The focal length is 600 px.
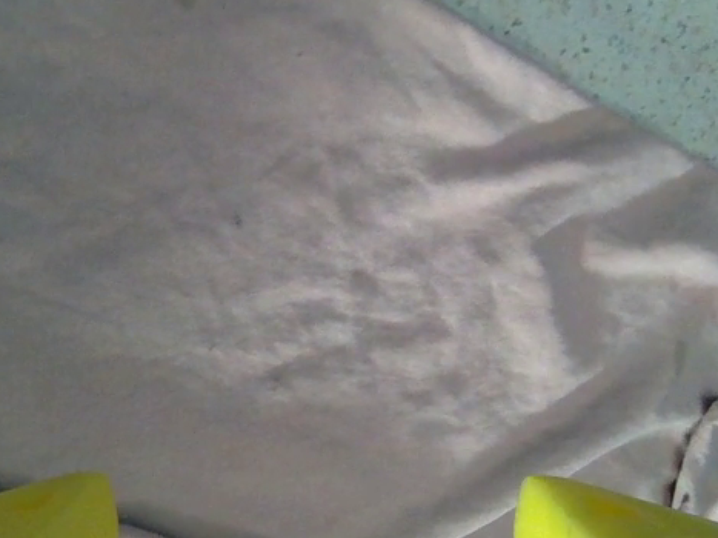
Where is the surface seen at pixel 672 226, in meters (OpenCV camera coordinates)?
(0.137, -0.018, 0.274)

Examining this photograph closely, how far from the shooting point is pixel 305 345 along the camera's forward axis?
0.615ft

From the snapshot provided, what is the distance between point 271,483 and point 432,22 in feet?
0.51

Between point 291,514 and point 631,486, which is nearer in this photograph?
point 291,514

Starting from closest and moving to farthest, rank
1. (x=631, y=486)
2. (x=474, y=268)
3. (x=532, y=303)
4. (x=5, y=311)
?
1. (x=5, y=311)
2. (x=474, y=268)
3. (x=532, y=303)
4. (x=631, y=486)

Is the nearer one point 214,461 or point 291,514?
point 214,461

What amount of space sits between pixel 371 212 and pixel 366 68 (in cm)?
4.3

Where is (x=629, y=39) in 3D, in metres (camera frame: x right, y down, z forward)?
(0.099, -0.085, 0.230)

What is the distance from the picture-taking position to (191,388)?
0.17 metres

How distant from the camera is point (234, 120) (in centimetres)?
15.8

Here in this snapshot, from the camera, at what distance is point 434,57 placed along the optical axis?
18.7cm

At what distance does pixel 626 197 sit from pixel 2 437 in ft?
0.78

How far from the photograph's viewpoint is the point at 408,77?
18.4cm

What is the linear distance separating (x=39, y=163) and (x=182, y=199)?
0.117ft

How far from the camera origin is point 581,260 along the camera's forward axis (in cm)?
24.7

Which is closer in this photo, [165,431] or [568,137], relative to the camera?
[165,431]

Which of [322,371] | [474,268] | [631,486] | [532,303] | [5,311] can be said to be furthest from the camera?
[631,486]

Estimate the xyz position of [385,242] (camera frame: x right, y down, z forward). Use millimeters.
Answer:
(8, -9, 194)

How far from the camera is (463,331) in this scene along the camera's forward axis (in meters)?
0.22

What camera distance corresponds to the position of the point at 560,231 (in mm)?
236

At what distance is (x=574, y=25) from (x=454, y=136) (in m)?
0.06

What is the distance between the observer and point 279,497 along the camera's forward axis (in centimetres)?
19.7

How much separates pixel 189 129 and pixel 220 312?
52mm
